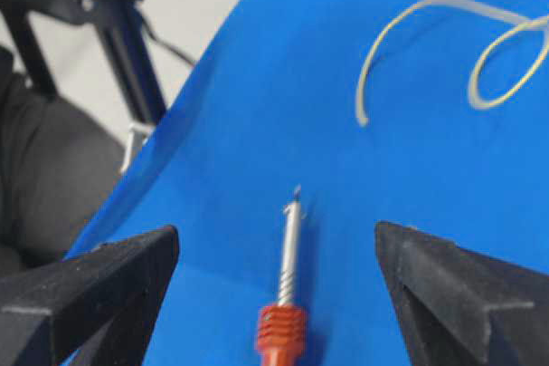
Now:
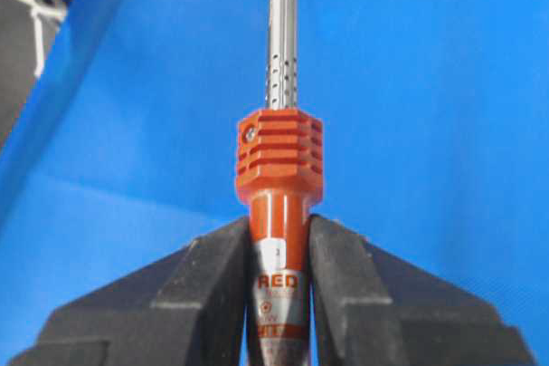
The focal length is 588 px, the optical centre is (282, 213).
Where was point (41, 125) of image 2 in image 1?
[122, 207]
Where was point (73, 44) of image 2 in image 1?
[155, 152]
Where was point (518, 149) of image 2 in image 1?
hidden
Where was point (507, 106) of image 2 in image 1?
[477, 231]
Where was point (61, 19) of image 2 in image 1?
[149, 134]
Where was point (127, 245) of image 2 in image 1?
[176, 302]
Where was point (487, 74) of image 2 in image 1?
[464, 206]
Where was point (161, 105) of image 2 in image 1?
[215, 203]
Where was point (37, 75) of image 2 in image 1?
[124, 170]
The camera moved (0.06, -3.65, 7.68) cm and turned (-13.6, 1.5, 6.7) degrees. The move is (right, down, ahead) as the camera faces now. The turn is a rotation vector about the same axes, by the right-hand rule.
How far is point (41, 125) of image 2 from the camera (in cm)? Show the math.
Same point in image 1: (122, 207)
Lens distortion: small
Corrected for the turn = (122, 207) rotated by (13.6, -1.5, -6.7) degrees = (93, 85)
Disparity in x = 93 - 41 = 52 px
Pixels from centre = 93 - 282 = -189 px
Depth = (focal length × move right - pixels from centre × move ahead) / disparity = (588 × 0.06 - (-189) × 7.68) / 52 = (35.28 - (-1451.52)) / 52 = 1486.8 / 52 = 28.6 cm
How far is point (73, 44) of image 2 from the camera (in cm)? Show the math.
Same point in image 1: (155, 152)
Lens distortion: small
Corrected for the turn = (155, 152) rotated by (13.6, -1.5, -6.7) degrees = (117, 22)
Disparity in x = 117 - 73 = 44 px
Pixels from centre = 117 - 282 = -165 px
Depth = (focal length × move right - pixels from centre × move ahead) / disparity = (588 × 0.06 - (-165) × 7.68) / 44 = (35.28 - (-1267.2)) / 44 = 1302.48 / 44 = 29.6 cm
